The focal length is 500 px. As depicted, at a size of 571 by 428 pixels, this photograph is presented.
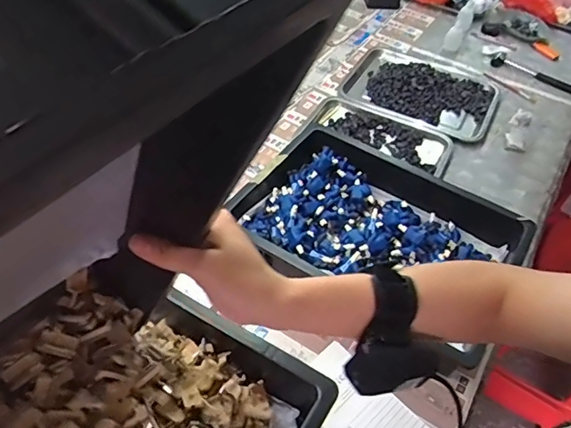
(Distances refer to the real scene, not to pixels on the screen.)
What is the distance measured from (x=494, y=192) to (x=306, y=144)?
413 mm

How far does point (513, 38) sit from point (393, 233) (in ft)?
2.957

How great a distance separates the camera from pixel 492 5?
1.518m

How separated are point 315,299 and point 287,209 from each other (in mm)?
532

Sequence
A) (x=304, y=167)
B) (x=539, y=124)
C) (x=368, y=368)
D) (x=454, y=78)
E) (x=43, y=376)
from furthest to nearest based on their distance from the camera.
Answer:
1. (x=454, y=78)
2. (x=539, y=124)
3. (x=304, y=167)
4. (x=43, y=376)
5. (x=368, y=368)

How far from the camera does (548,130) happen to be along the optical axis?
3.921 feet

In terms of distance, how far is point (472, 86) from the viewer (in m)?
1.298

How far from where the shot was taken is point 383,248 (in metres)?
0.864

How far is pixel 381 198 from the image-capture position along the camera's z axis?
99.6 centimetres

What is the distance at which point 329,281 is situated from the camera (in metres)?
0.373

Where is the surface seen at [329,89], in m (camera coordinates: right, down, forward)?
(0.113, -0.317, 1.278)

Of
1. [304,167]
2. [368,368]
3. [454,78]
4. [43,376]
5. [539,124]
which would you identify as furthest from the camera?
[454,78]

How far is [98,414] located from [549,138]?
1.148 m

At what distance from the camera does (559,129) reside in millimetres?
1213

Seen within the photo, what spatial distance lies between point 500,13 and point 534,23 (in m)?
0.105

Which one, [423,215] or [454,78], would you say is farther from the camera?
[454,78]

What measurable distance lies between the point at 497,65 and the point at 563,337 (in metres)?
1.164

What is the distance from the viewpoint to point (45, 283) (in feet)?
1.389

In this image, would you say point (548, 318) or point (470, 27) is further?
point (470, 27)

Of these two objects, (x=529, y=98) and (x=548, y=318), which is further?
(x=529, y=98)

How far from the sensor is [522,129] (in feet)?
3.679

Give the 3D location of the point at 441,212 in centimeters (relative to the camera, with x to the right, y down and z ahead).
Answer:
(29.3, -0.3, 93.3)

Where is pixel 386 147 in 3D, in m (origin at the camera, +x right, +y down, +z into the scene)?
(0.226, -0.150, 1.118)
